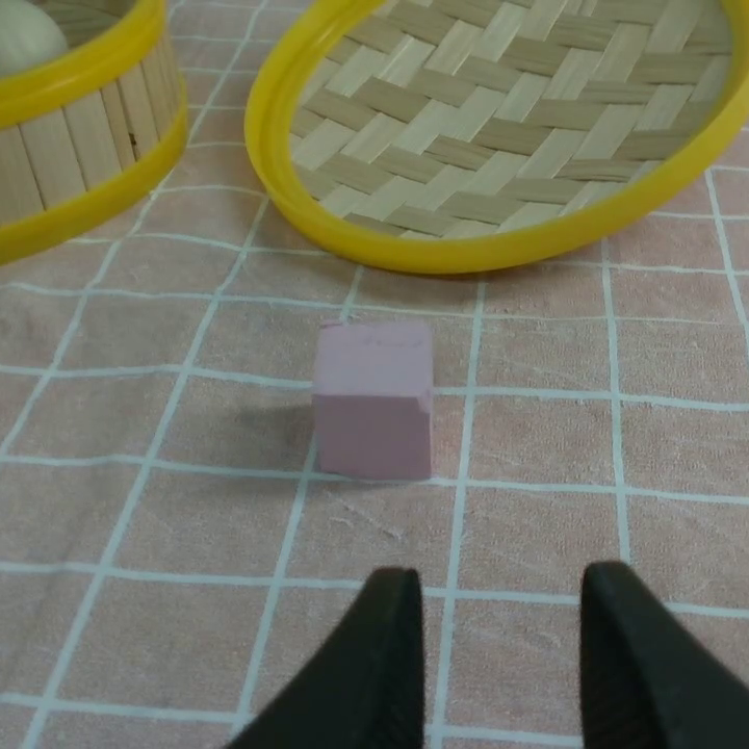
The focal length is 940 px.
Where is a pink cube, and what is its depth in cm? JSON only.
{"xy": [373, 357], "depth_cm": 27.3}
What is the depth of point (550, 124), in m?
0.402
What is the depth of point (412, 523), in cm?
27.2
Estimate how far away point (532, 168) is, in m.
0.386
